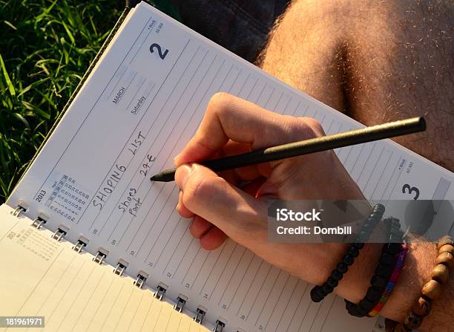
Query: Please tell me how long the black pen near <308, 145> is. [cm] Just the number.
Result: 16
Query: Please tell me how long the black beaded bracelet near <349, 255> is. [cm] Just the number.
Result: 7
